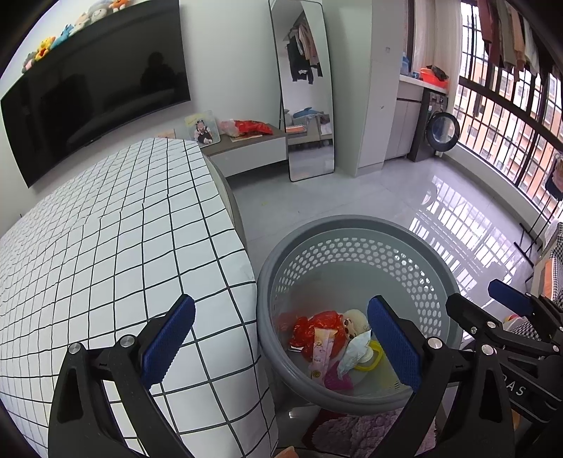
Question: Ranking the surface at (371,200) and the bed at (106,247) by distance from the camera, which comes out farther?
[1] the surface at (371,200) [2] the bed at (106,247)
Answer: [1]

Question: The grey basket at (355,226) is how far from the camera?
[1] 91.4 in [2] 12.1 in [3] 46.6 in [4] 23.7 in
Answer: [2]

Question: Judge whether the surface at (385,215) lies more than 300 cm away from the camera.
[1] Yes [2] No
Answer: [2]

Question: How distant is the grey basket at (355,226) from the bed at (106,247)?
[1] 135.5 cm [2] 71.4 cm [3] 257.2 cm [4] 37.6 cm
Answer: [4]

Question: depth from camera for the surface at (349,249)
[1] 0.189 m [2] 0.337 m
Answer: [2]

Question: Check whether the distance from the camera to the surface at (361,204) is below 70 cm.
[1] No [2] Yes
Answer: [1]

